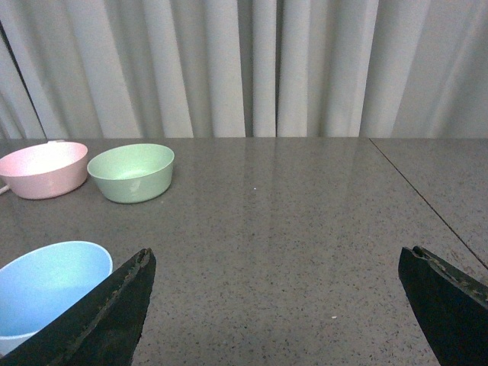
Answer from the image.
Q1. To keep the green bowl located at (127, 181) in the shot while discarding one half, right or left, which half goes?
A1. right

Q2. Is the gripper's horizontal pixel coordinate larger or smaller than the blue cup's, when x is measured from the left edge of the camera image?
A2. larger

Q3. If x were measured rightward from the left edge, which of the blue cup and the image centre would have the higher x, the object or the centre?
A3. the centre

